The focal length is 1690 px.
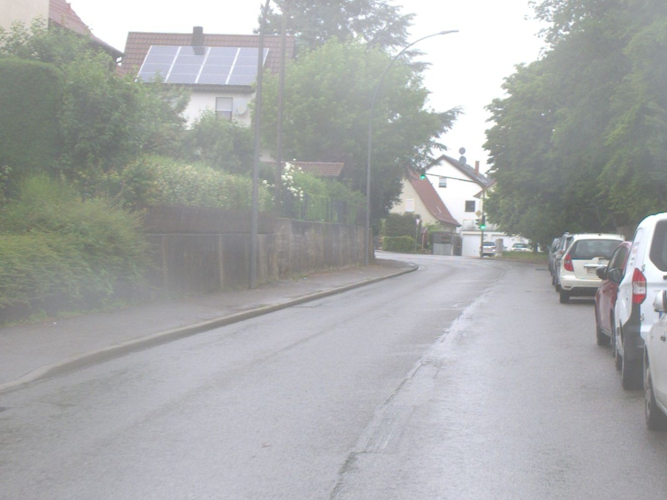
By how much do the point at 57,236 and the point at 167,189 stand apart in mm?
4474

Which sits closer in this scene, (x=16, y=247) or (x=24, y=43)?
(x=16, y=247)

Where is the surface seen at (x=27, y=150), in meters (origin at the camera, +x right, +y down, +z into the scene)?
(-5.71, -1.85, 31.41)

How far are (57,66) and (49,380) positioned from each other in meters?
15.4

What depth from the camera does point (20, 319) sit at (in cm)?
2288

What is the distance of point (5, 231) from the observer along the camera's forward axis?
84.4ft

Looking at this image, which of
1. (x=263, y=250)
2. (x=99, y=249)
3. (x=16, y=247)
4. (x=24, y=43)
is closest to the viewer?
(x=16, y=247)

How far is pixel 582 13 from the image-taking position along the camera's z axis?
8009cm

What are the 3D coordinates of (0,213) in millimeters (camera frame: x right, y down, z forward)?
(-5046, -549, 25522)

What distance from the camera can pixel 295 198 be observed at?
166 feet

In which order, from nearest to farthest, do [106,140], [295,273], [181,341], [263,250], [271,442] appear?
[271,442], [181,341], [106,140], [263,250], [295,273]

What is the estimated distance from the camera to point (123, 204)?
30.7 m

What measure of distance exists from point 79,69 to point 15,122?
237 inches

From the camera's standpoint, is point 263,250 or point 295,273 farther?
point 295,273

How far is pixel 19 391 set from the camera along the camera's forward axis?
16052 millimetres

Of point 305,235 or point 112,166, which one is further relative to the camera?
point 305,235

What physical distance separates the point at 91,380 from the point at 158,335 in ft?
20.0

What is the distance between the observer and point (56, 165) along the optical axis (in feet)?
103

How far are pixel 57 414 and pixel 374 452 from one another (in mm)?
3278

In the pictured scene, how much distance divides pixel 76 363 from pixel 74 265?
24.5ft

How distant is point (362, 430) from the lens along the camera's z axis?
13487 mm

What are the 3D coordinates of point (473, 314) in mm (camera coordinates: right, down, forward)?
(2724, 1251, 32851)

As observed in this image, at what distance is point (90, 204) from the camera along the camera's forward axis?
29.8 metres
